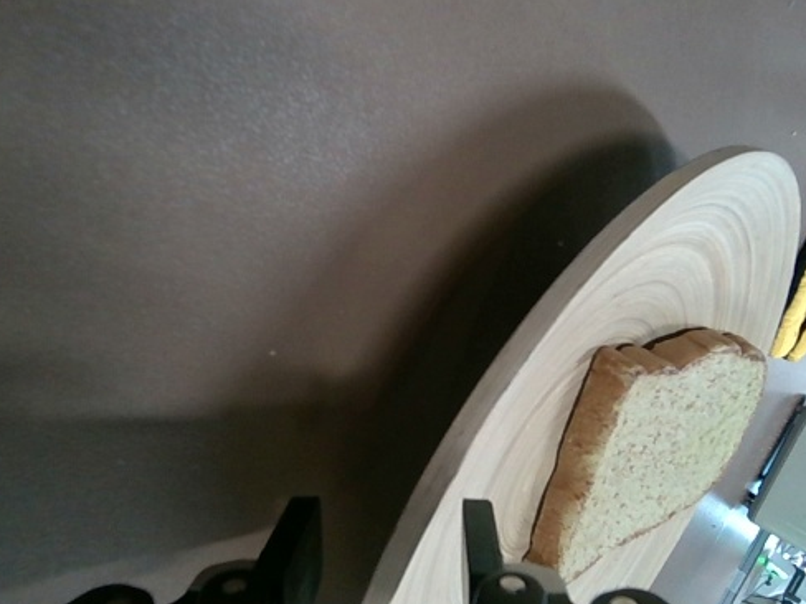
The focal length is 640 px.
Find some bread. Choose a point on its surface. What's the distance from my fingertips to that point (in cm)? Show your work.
Where the fingertips would meet: at (389, 559), depth ≈ 16.4 cm
Bread: at (661, 416), depth ≈ 28.6 cm
Forward = object depth − fingertip depth = 28.6 − 16.4 = 12.2 cm
Right of the fingertips ≈ 11.4 cm
Down from the fingertips ≈ -1.8 cm
Distance = √(forward² + right² + down²) = √(12.2² + 11.4² + (-1.8)²) = 16.8 cm
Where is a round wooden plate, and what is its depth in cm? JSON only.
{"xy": [701, 251], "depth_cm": 26.1}
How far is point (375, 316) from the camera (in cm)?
17.4
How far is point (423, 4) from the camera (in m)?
0.142
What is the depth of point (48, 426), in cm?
11.8
